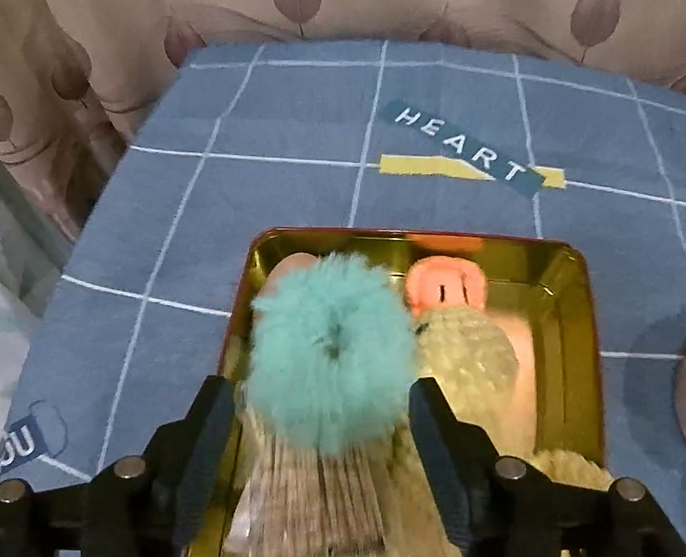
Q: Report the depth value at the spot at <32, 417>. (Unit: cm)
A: It's about 21.7 centimeters away.
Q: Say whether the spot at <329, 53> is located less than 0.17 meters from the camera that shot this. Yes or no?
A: No.
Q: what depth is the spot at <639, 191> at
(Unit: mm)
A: Around 262 millimeters.
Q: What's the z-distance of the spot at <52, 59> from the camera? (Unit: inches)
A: Roughly 15.9 inches from the viewpoint.
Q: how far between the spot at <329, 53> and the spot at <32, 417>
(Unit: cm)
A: 39.4 centimeters
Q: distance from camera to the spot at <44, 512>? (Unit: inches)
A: 2.4 inches.
